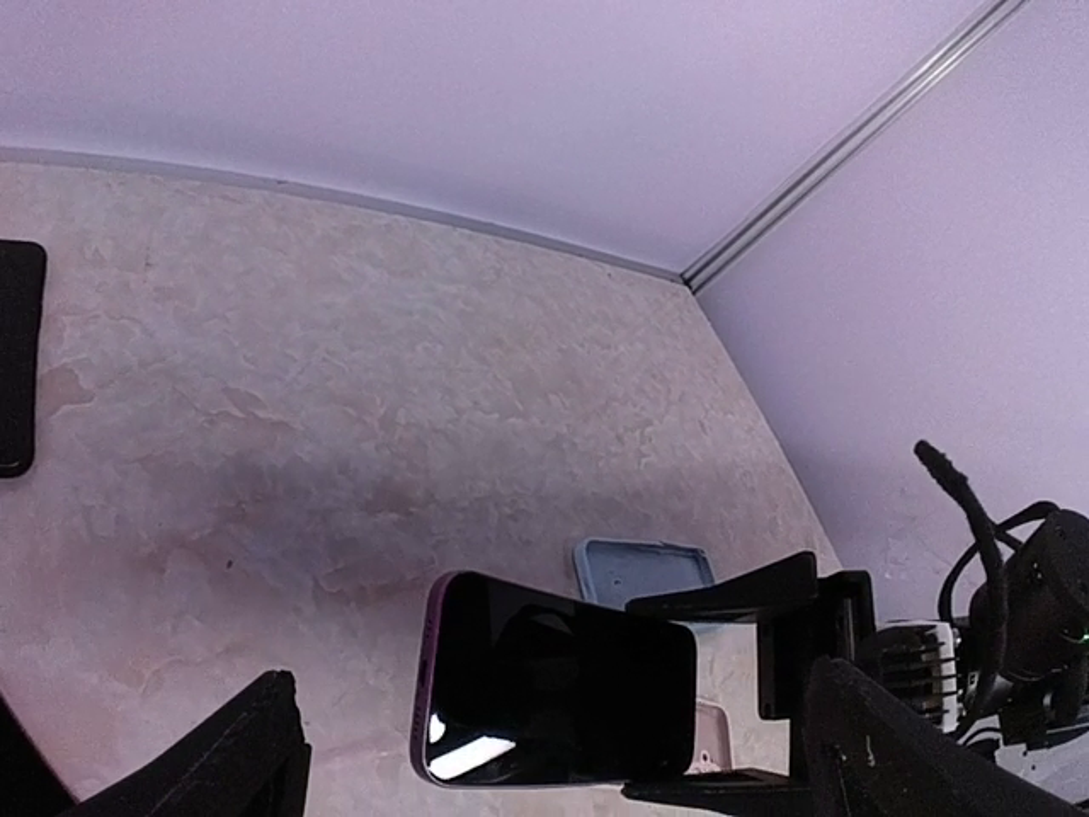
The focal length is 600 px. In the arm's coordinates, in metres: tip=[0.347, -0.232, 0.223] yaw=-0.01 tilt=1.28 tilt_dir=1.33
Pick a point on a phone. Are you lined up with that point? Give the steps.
Phone: pixel (541, 688)
Spot straight below the gripper: (270, 779)
Offset right in the picture ~ 0.056 m
Offset up in the picture ~ 0.033 m
Picture right, in the arm's axes = (cos(yaw), sin(yaw)) = (cos(-0.01), sin(-0.01)) = (1.000, -0.010)
Picture up, in the arm's axes = (-sin(yaw), cos(yaw)) = (0.010, 1.000)
Move = offset right * picture right + offset up * picture up = 0.056 * (1.000, -0.010) + 0.033 * (0.010, 1.000) = (0.056, 0.032) m
Goal = tip + move = (0.347, -0.232) + (0.056, 0.032) = (0.403, -0.200) m
Length of the move = sqrt(0.056**2 + 0.032**2) = 0.064 m
Lined up (within 0.02 m)? 0.064 >= 0.02, so no
